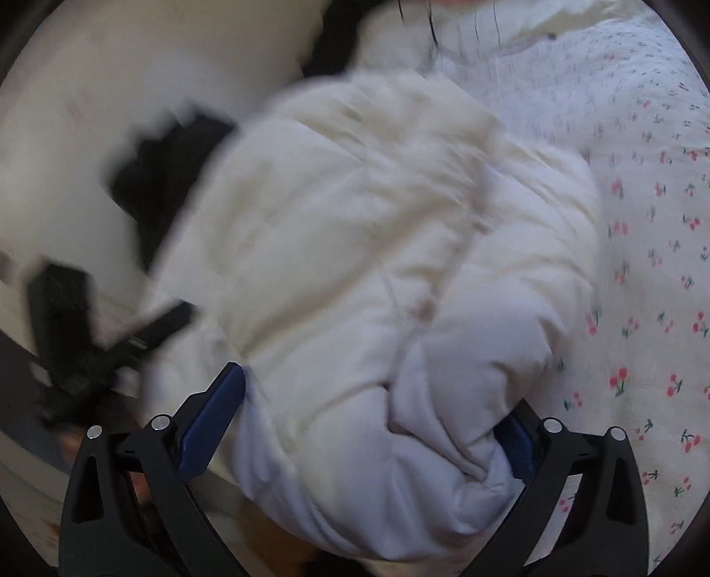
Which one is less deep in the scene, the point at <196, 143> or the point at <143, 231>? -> The point at <196, 143>
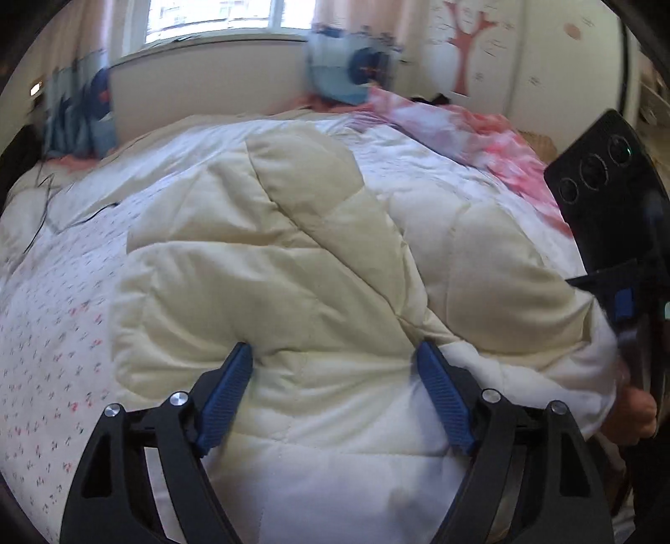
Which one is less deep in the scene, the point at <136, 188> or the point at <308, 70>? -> The point at <136, 188>
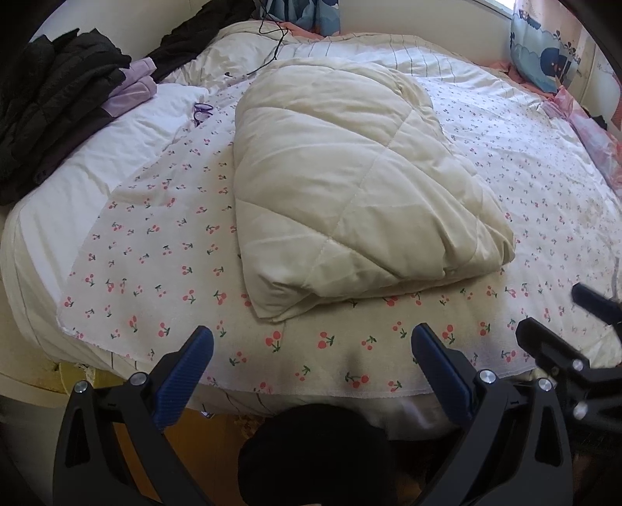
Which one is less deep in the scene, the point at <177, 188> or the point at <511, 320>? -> The point at <511, 320>
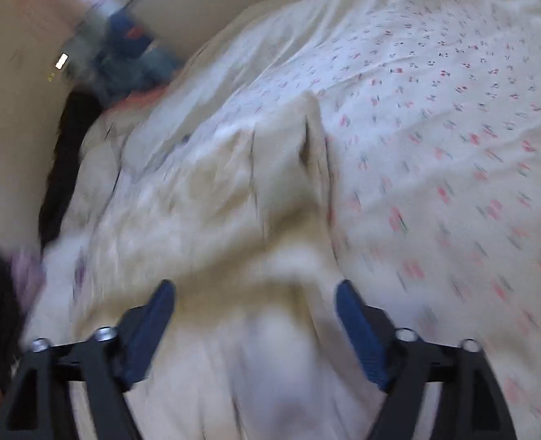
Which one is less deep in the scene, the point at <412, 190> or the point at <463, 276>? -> The point at <463, 276>
